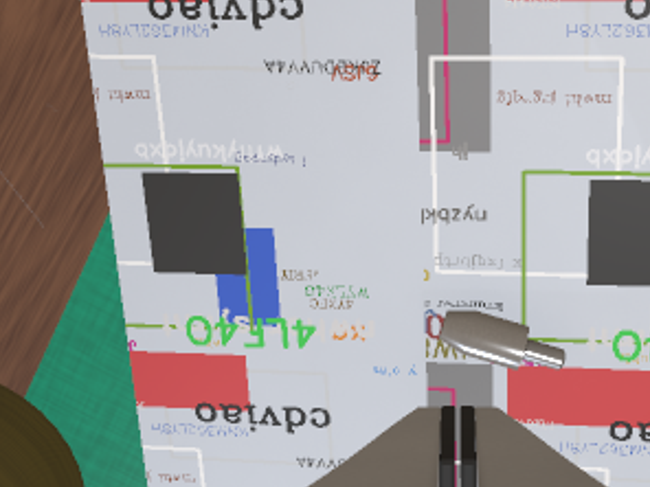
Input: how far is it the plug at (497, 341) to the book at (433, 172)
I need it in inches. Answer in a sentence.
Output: Going straight from the plug at (497, 341) to the book at (433, 172) covers 1.8 inches.
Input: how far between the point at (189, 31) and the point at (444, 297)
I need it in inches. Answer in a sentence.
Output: The Euclidean distance from the point at (189, 31) to the point at (444, 297) measures 3.7 inches.
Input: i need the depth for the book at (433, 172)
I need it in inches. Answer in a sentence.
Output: The distance between the lens and the book at (433, 172) is 9.7 inches.
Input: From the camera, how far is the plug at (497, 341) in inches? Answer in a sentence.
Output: The estimated depth of the plug at (497, 341) from the camera is 9.8 inches.
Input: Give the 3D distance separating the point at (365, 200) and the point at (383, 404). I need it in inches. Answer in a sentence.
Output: The point at (365, 200) and the point at (383, 404) are 2.4 inches apart.
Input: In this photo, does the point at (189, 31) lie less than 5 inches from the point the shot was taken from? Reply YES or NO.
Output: NO
